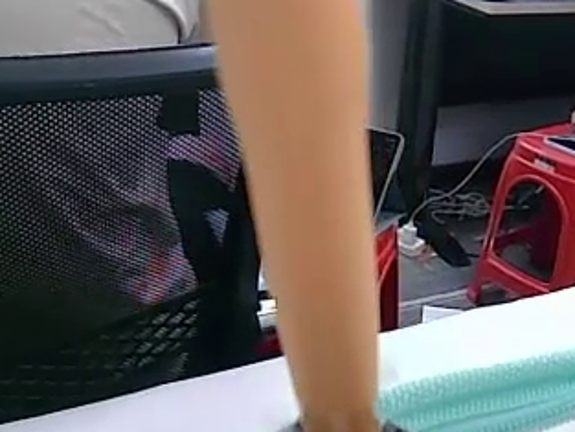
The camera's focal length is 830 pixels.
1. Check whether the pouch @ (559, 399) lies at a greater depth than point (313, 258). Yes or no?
yes
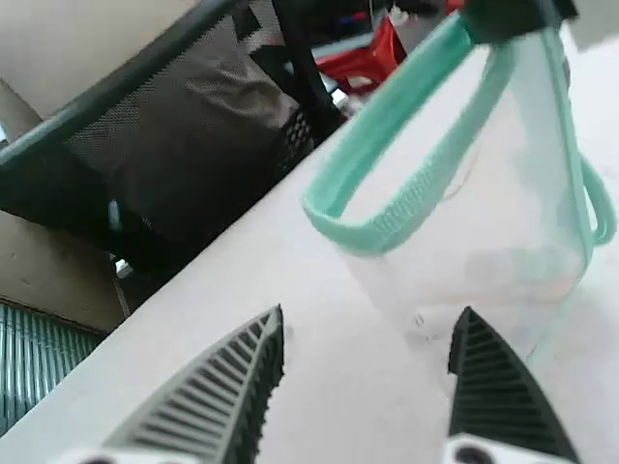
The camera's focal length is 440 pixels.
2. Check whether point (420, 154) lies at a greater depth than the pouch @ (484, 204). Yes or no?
yes
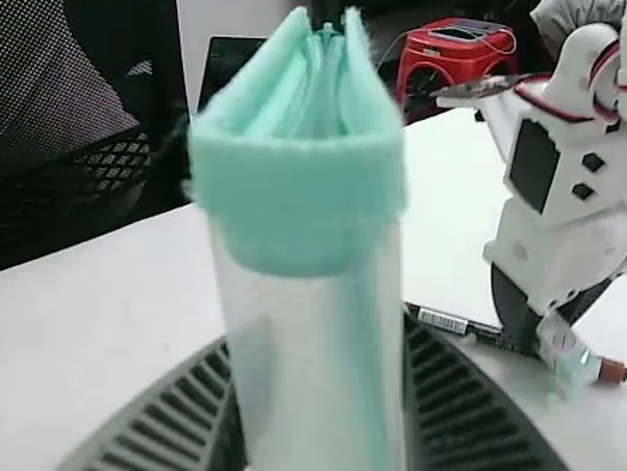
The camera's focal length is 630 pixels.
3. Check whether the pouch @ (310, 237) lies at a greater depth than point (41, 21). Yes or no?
no
